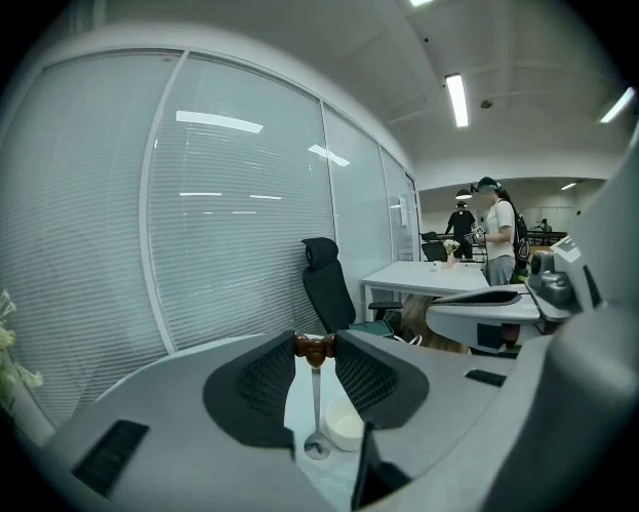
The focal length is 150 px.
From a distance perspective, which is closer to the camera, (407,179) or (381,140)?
(381,140)

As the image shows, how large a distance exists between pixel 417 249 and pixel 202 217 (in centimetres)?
372.9

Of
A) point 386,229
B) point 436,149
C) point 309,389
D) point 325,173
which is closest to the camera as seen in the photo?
point 309,389

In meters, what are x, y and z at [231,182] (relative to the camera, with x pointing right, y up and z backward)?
(-0.427, 0.358, -0.648)

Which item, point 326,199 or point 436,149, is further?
point 436,149

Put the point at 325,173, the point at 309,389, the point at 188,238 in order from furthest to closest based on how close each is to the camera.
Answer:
the point at 325,173, the point at 188,238, the point at 309,389

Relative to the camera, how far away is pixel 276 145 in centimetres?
79.7

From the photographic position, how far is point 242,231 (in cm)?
70.4

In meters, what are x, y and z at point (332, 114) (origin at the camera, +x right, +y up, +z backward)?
(0.128, 1.331, -1.149)

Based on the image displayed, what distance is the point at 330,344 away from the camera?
10.0 cm

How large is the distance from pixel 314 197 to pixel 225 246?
0.65 metres

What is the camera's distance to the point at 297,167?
912 millimetres

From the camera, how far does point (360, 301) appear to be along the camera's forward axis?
1428 mm

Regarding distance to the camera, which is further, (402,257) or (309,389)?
(402,257)

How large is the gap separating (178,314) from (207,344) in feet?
0.59

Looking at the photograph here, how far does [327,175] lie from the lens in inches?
43.25

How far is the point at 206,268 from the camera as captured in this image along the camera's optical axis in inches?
23.42

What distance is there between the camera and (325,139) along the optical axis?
3.537 feet

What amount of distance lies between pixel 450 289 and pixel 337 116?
1772 millimetres

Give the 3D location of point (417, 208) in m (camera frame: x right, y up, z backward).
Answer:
(2.363, 1.130, -3.274)

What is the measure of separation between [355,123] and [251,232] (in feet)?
5.51

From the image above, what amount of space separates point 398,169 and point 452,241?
170.0 centimetres

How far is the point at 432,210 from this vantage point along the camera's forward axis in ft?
12.39
